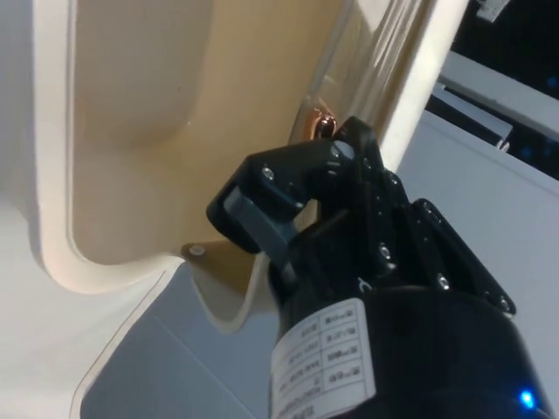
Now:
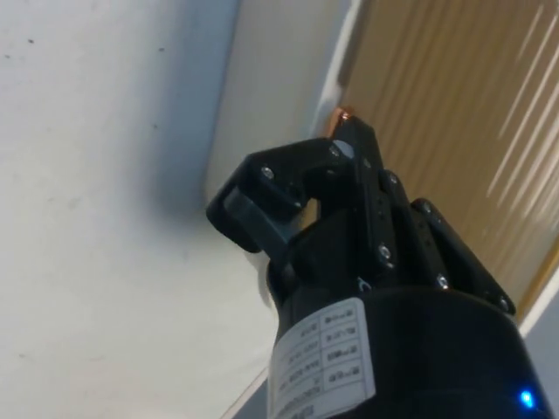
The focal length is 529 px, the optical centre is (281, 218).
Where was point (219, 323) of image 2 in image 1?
[50, 289]
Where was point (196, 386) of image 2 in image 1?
[41, 355]
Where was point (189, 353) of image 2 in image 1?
[19, 326]
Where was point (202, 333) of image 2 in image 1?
[30, 304]
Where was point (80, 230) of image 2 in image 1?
out of view
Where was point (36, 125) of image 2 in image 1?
out of view
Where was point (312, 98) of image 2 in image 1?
[22, 38]
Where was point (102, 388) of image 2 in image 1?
out of view
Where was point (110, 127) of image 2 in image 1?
out of view
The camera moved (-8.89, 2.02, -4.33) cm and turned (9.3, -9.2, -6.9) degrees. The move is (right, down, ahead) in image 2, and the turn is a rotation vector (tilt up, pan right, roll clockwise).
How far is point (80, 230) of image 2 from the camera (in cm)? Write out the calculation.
Same point in image 1: out of view, so can't triangulate
Depth ≈ 43.5 cm
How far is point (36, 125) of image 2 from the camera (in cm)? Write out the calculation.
Same point in image 1: out of view, so can't triangulate
Depth ≈ 36.9 cm
